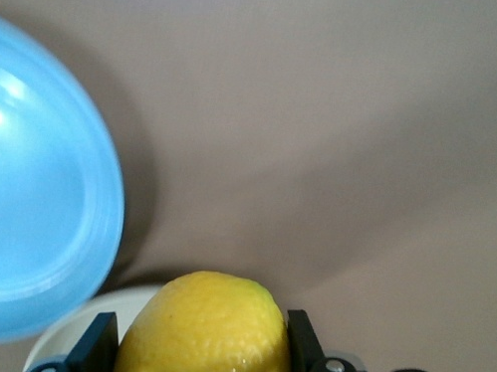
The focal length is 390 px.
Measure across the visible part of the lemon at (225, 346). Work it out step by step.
Actual size ≈ 6.0 cm
Opposite edges: (120, 346), (288, 346)
Size in pixels = 288 - 120 = 168 px
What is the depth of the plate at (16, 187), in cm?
22.9
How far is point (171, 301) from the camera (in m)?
0.138
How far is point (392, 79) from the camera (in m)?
0.218
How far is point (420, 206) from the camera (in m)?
0.244
